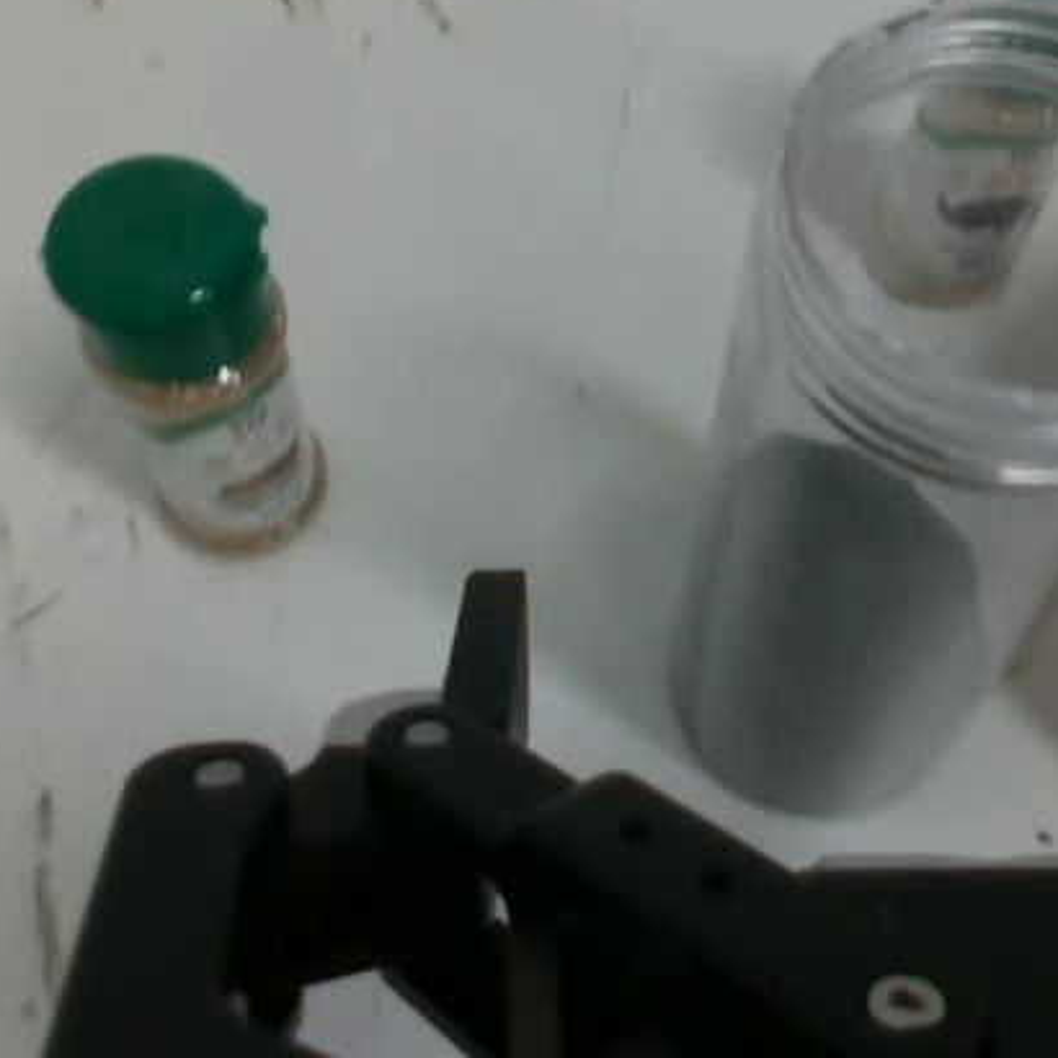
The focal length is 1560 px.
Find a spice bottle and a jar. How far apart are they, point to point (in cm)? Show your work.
Spice bottle: at (158, 264), depth ≈ 27.1 cm
Jar: at (925, 470), depth ≈ 19.1 cm
Offset in the image plane ≈ 12.2 cm
Depth offset = 27.1 − 19.1 = 8.0 cm
Straight-line distance = √(offset in the image plane² + depth offset²) = √(12.2² + 8.0²) = 14.6 cm
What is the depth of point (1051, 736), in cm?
34.4
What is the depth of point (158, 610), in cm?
34.7
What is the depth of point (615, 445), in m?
0.373
